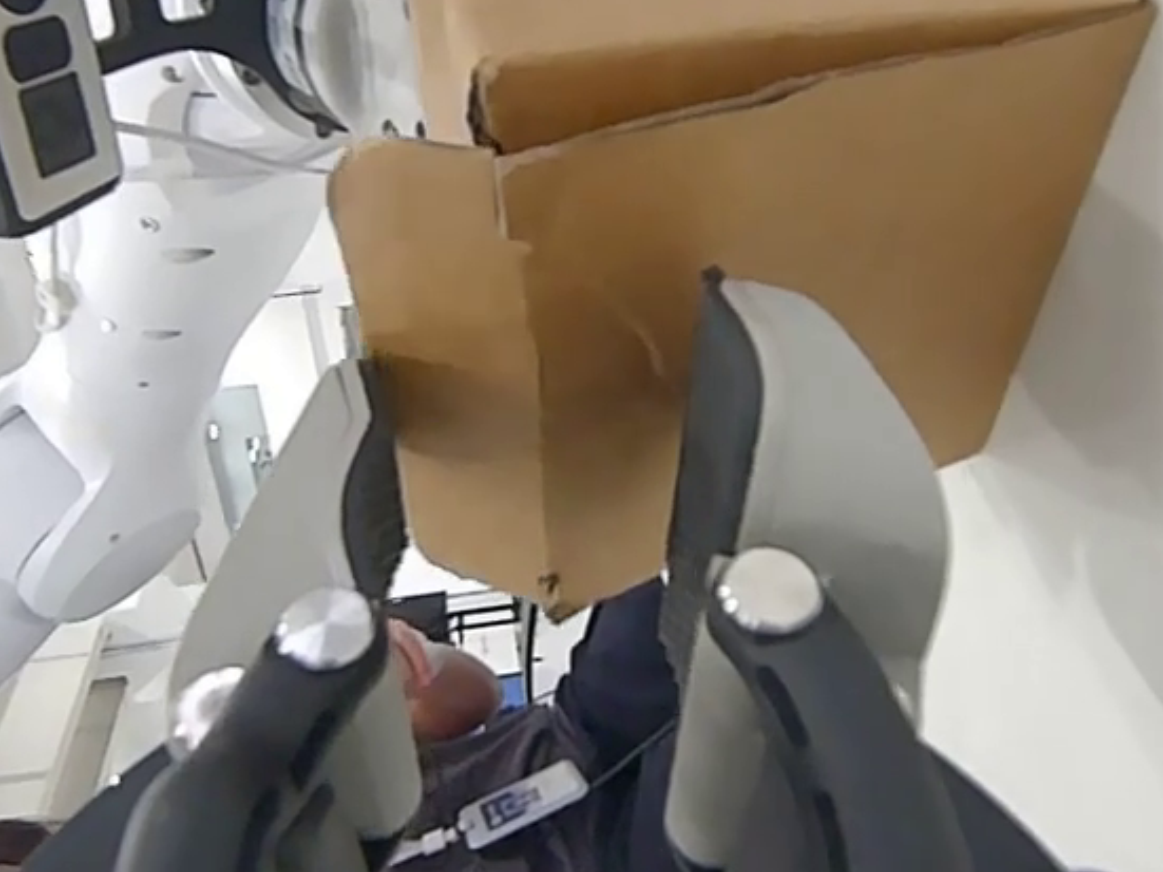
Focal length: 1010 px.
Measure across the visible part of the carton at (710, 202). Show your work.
Physical size ≈ 9.3 cm
Edges: (339, 238), (1095, 165)
Size in the image = √((1095 − 339)² + (238 − 165)²) = 760 px
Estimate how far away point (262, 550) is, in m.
0.098
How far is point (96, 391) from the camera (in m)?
0.408
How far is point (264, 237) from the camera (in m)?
0.363
